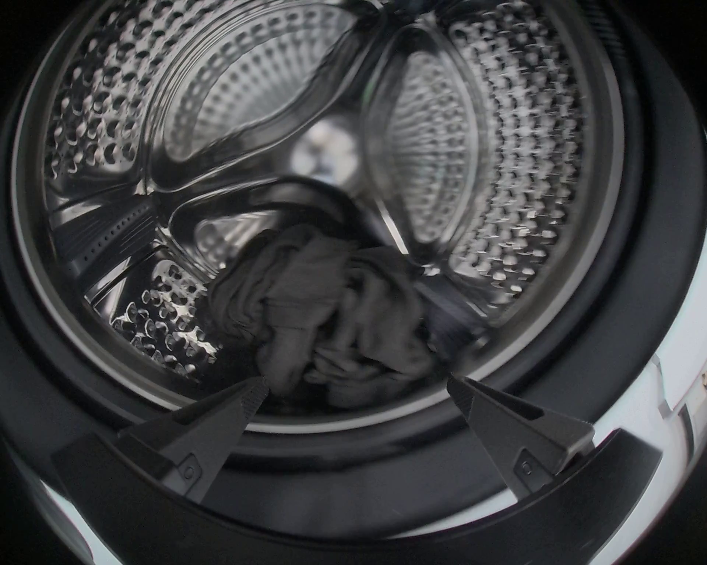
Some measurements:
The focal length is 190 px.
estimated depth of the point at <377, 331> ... 11 cm
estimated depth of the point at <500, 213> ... 23 cm
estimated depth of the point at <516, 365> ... 9 cm
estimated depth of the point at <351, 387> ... 11 cm
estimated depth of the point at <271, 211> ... 22 cm
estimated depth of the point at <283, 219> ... 23 cm
